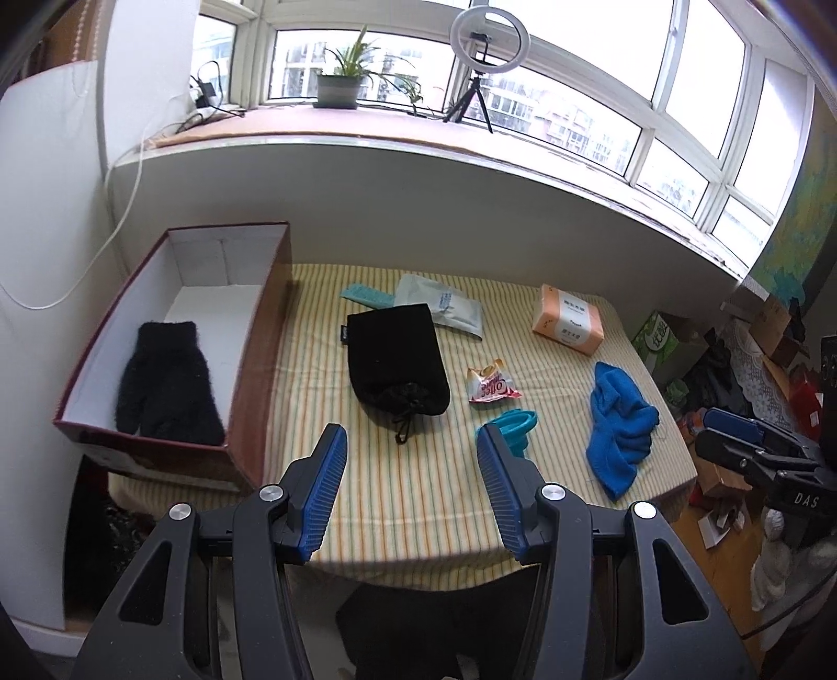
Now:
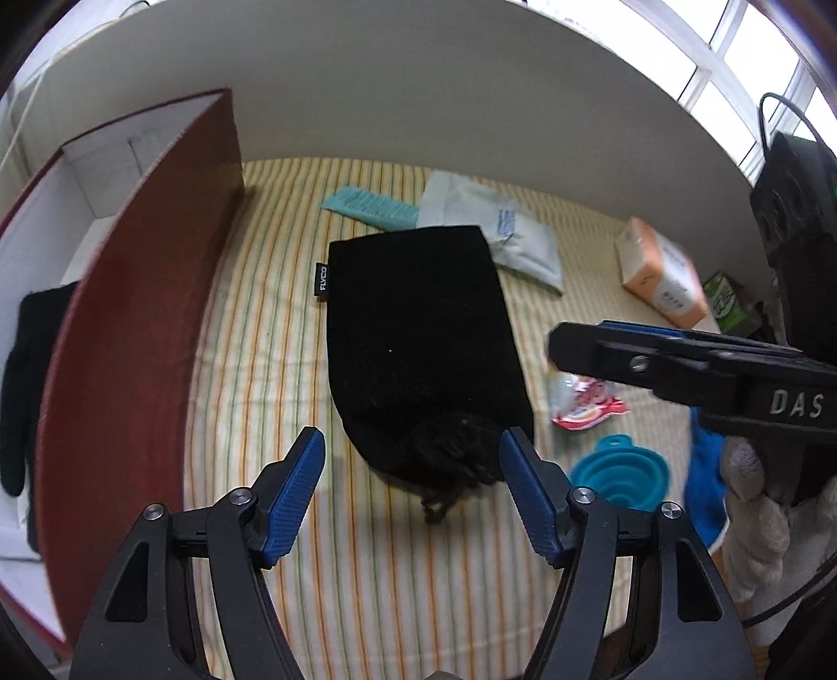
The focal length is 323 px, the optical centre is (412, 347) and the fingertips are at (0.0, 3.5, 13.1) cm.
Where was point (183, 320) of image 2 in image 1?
[266, 351]
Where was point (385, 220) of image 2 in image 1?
[376, 303]
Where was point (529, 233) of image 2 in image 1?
[459, 305]
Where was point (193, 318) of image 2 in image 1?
[272, 350]
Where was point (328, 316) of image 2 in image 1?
[348, 351]
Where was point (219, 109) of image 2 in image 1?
[286, 235]
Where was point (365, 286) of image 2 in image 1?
[367, 336]
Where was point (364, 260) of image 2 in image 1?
[366, 324]
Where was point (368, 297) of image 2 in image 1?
[368, 340]
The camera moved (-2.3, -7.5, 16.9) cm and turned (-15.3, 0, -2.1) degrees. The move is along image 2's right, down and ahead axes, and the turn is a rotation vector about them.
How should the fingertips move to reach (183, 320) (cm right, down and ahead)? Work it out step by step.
Match in image 1: (266, 351)
Lens distortion: too large to triangulate
Depth ≈ 14.3 cm
Right of the camera ≈ -12.4 cm
Down from the camera ≈ -1.4 cm
Offset = (right, down, depth) − fingertips = (-12.4, -1.4, 14.3) − (0.0, 3.5, 13.1) = (-12.4, -4.9, 1.2) cm
Would closing now pinch that exact spot? no
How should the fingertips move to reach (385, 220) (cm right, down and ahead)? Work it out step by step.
Match in image 1: (376, 303)
Lens distortion: too large to triangulate
Depth ≈ 22.1 cm
Right of the camera ≈ -1.9 cm
Down from the camera ≈ -9.2 cm
Offset = (right, down, depth) − fingertips = (-1.9, -9.2, 22.1) − (0.0, 3.5, 13.1) = (-1.9, -12.7, 9.0) cm
Would closing now pinch that exact spot? no
